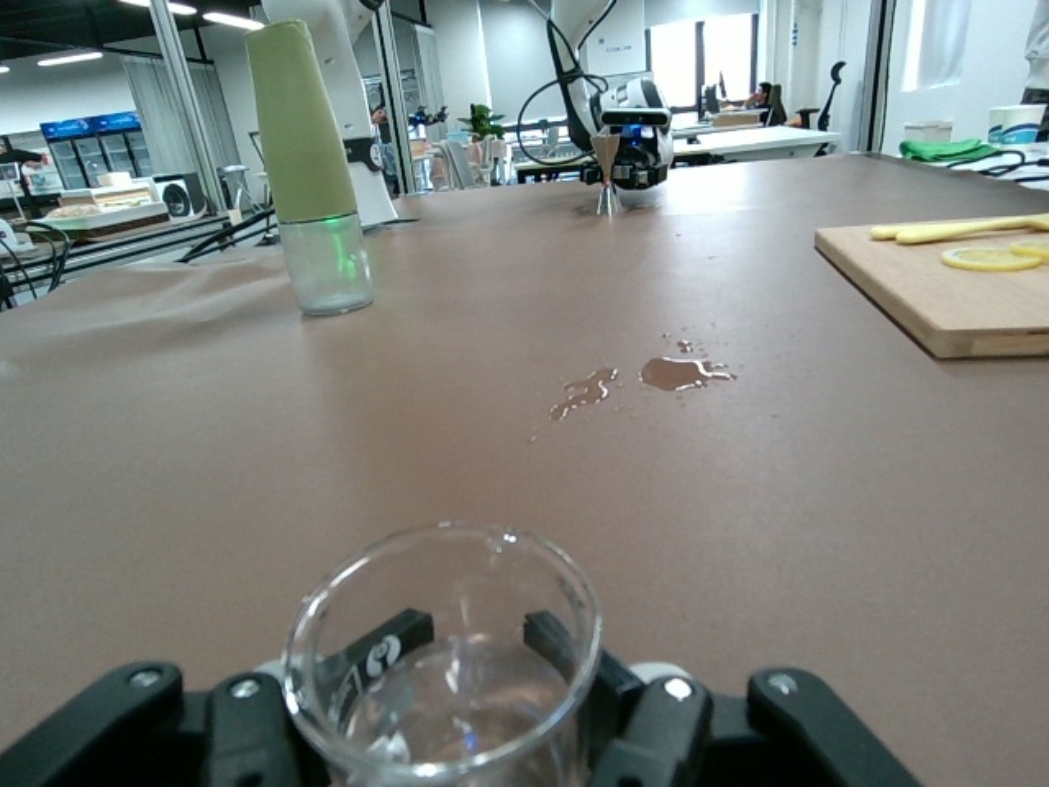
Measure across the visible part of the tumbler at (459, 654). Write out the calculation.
Physical size ≈ 5.7 cm
Edges: (286, 654), (600, 654)
Size in pixels = 600 - 286 = 314 px
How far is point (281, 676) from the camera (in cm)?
11.4
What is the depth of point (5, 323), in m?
0.667
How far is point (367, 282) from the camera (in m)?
0.591
